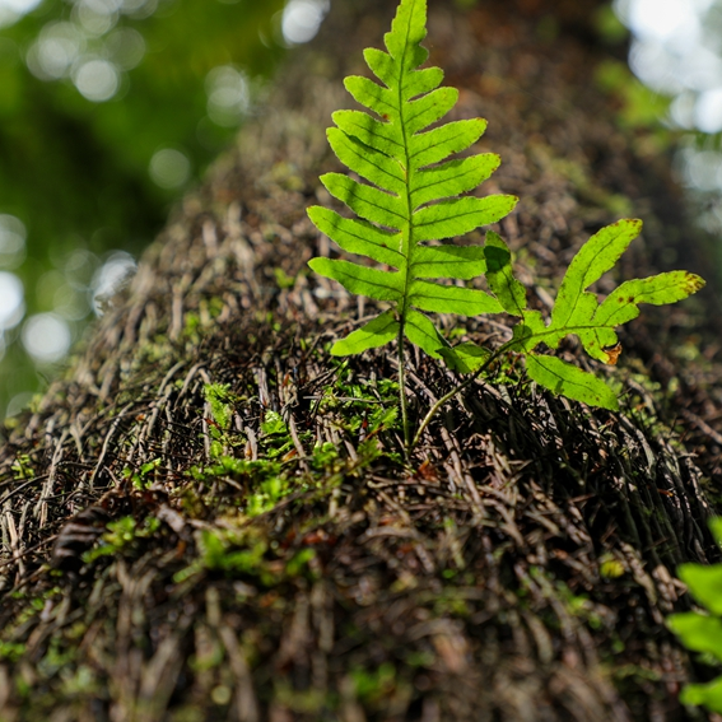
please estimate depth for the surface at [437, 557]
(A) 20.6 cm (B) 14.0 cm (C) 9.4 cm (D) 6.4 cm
(A) 20.6 cm

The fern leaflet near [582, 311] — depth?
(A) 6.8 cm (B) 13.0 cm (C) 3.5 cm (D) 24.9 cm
(D) 24.9 cm

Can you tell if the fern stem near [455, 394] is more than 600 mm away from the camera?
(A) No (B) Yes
(A) No

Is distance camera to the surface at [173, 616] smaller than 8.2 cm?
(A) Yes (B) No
(B) No

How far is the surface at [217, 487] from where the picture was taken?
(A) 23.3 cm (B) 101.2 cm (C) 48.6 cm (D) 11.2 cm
(A) 23.3 cm

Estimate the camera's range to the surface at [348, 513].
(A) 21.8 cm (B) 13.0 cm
(A) 21.8 cm

